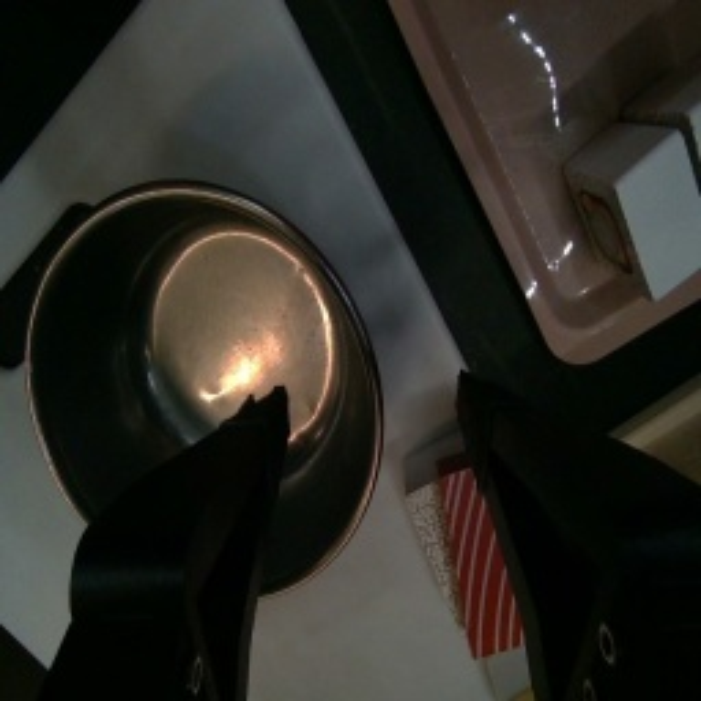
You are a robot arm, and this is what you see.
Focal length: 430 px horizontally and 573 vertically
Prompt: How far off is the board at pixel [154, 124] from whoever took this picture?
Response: roughly 173 mm

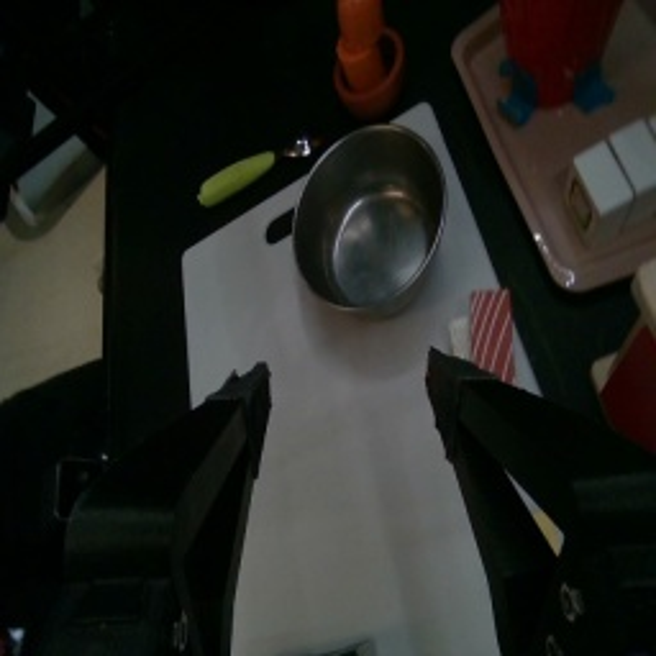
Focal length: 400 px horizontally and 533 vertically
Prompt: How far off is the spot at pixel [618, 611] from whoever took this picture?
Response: roughly 65 mm

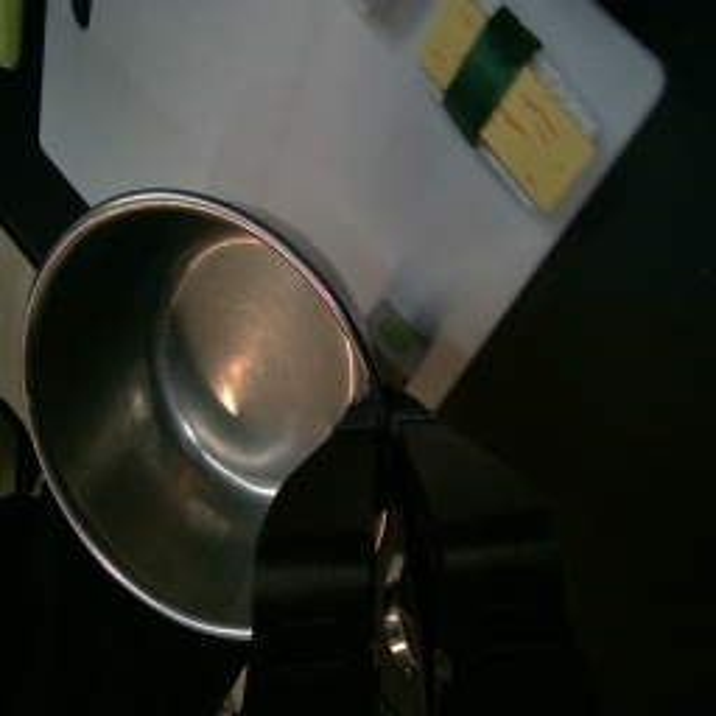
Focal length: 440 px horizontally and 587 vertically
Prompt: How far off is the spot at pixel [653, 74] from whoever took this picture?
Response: roughly 182 mm

